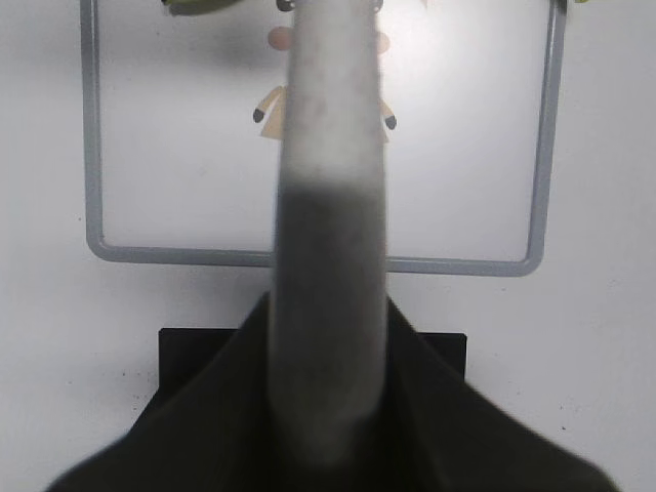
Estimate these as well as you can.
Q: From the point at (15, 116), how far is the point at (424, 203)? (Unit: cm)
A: 20.3
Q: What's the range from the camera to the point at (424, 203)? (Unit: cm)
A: 24.7
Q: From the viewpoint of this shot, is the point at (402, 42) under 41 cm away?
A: Yep.
